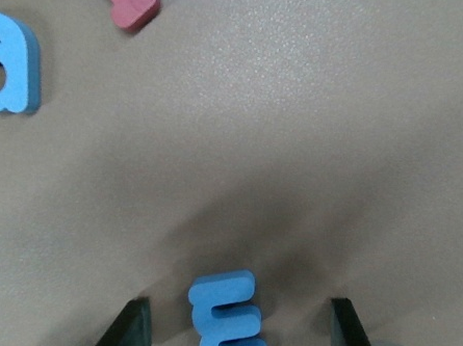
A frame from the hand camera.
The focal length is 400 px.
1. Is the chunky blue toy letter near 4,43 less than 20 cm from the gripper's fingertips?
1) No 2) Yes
2
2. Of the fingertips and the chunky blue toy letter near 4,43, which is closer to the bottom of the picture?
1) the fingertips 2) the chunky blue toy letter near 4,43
1
